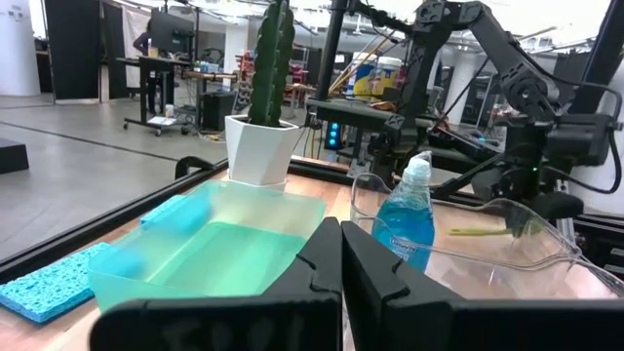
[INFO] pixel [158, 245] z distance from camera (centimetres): 36.4
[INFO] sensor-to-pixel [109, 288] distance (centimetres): 26.0
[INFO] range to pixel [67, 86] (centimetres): 375.3
